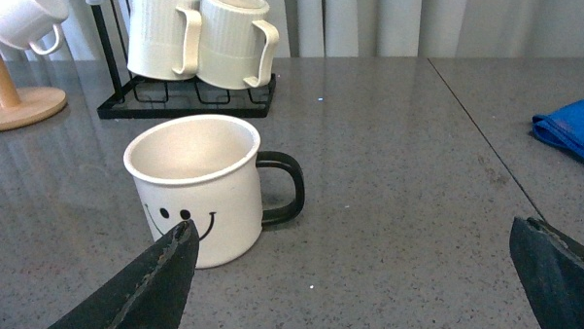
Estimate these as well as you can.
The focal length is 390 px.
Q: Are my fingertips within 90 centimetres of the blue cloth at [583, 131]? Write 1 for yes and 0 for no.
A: 1
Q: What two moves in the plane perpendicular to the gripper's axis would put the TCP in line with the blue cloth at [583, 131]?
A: right 29.4 centimetres; down 13.5 centimetres
